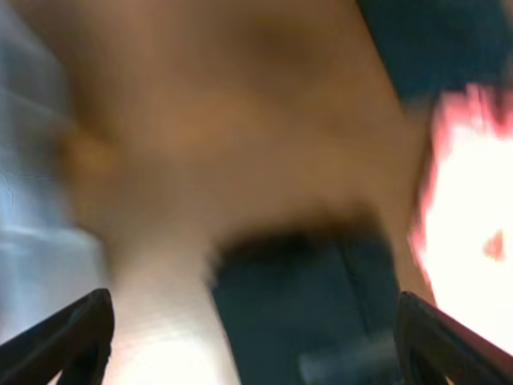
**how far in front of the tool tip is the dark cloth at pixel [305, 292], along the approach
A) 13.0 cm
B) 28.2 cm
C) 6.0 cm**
A) 13.0 cm

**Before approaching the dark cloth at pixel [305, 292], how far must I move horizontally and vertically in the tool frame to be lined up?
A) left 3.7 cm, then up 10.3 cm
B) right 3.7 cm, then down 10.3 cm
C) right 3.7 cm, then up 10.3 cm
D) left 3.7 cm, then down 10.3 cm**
B) right 3.7 cm, then down 10.3 cm

